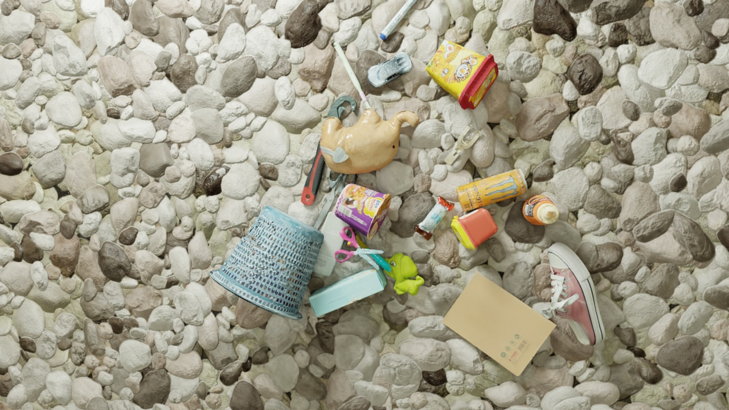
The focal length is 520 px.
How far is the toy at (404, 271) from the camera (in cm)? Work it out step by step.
Endpoints: (393, 254), (415, 294)
Real span ≈ 10.5 cm
Apparent span = √((415 - 393)² + (294 - 254)²) = 46 px
Distance from the camera = focal length × real span / apparent span = 520 × 10.5 / 46 = 118.7 cm
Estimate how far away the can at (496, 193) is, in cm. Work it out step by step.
Endpoints: (458, 200), (525, 179)
Real span ≈ 15.4 cm
Apparent span = √((525 - 458)² + (200 - 179)²) = 70 px
Distance from the camera = focal length × real span / apparent span = 520 × 15.4 / 70 = 114.4 cm
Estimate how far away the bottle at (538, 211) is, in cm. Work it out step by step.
Endpoints: (522, 212), (559, 212)
Real span ≈ 7.8 cm
Apparent span = 559 - 522 = 37 px
Distance from the camera = focal length × real span / apparent span = 520 × 7.8 / 37 = 109.6 cm
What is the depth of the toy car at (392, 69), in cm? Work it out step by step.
Endpoints: (368, 80), (410, 58)
Real span ≈ 10.6 cm
Apparent span = √((410 - 368)² + (80 - 58)²) = 47 px
Distance from the camera = focal length × real span / apparent span = 520 × 10.6 / 47 = 117.3 cm
